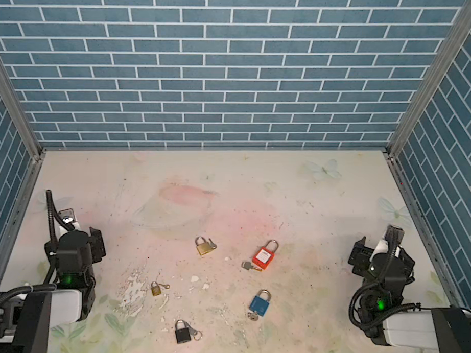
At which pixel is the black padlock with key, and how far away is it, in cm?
(184, 333), 85.5 cm
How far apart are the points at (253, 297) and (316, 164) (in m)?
0.51
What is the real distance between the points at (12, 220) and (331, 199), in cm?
95.2
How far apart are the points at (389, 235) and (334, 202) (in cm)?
35.0
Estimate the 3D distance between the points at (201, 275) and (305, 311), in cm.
26.4
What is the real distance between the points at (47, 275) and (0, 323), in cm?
21.8
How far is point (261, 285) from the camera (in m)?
0.94
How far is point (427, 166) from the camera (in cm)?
110.4
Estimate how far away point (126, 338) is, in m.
0.85
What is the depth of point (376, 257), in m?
0.73
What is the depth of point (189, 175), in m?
1.17
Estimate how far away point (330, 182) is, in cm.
116.6
